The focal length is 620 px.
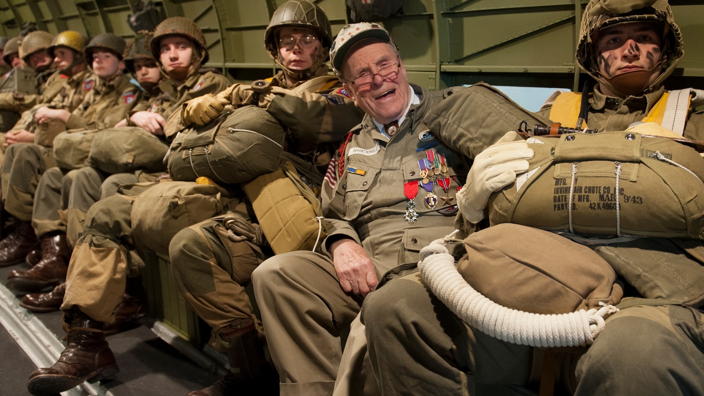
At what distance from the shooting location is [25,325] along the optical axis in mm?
3571

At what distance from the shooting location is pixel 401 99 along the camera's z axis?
2.40 meters

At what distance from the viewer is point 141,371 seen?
121 inches

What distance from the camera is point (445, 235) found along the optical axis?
2.10m

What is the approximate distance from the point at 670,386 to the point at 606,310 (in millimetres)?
234

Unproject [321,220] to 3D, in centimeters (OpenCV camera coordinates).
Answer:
(-12, 9, 252)

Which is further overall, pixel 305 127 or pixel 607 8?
pixel 305 127

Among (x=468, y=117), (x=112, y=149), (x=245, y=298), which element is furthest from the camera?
(x=112, y=149)

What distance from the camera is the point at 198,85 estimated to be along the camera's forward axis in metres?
3.96

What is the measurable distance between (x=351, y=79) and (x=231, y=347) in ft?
4.02

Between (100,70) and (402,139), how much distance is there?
374 centimetres

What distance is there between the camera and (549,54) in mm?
3405

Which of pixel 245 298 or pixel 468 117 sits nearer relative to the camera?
pixel 468 117

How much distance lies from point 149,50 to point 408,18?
189cm

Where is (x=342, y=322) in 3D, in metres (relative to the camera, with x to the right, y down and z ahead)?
(-0.04, 0.45, 2.21)

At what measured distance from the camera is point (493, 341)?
1.65 metres

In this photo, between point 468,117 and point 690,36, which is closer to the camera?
point 468,117

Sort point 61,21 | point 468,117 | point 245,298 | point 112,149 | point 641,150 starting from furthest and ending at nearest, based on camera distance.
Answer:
point 61,21 > point 112,149 > point 245,298 > point 468,117 > point 641,150

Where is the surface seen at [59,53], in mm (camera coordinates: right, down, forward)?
(-2896, -1433, 6116)

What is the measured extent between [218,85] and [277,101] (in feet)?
4.27

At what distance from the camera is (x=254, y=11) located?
5.55m

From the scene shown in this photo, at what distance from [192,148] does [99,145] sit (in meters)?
1.09

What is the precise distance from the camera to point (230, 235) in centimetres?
265
